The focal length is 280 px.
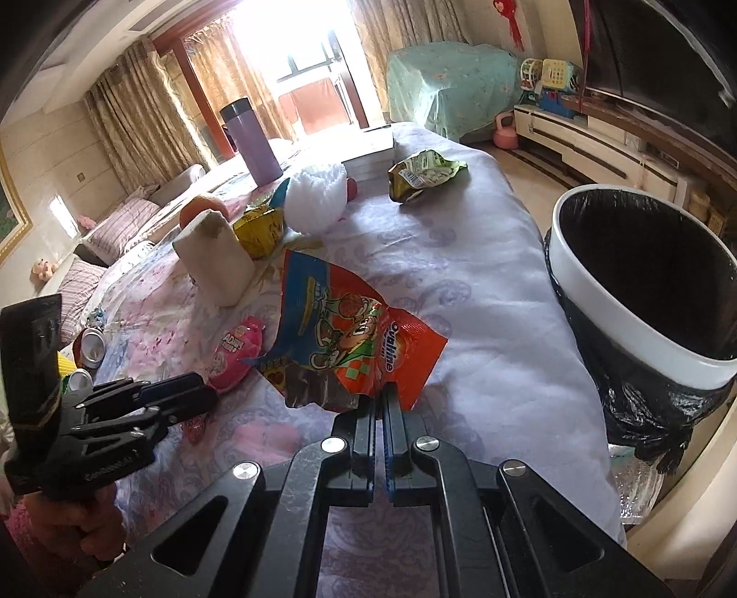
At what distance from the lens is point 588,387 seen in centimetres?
11.0

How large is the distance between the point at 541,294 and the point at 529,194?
1.234 m

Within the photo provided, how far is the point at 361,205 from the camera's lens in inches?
11.35

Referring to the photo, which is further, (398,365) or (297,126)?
(297,126)

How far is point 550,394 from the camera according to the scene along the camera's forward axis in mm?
114

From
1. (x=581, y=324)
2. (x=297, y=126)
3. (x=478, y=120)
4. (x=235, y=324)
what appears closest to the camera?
(x=581, y=324)

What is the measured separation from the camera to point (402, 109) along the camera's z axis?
5.775ft

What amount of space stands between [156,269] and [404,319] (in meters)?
0.510

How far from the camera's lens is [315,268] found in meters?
0.102

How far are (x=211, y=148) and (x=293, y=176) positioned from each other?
2.597 m

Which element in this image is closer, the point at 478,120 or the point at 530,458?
the point at 530,458

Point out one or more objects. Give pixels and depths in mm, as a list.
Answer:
- green snack bag (423, 172): 248 mm

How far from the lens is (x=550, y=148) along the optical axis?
3.626 feet

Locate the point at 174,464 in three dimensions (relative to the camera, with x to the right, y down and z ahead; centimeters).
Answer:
(-14.1, 10.5, 14.4)

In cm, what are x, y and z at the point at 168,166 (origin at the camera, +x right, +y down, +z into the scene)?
(-176.9, -129.0, 172.6)

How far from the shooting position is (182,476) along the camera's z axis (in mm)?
137

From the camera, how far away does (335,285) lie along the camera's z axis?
10.6 centimetres

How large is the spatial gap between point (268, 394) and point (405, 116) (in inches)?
89.77
